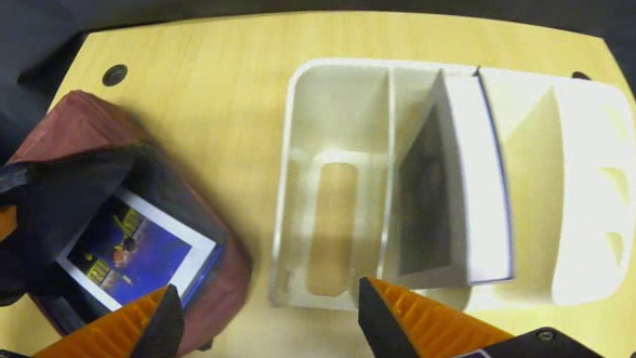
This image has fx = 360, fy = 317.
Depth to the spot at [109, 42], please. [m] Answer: Approximately 0.57 m
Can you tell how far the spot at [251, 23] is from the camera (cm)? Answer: Approximately 54 cm
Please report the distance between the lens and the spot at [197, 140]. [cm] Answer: Approximately 47 cm
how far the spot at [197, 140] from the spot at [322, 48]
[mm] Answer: Approximately 245 mm
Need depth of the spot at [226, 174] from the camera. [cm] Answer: Approximately 45 cm
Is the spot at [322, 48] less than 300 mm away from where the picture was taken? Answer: No
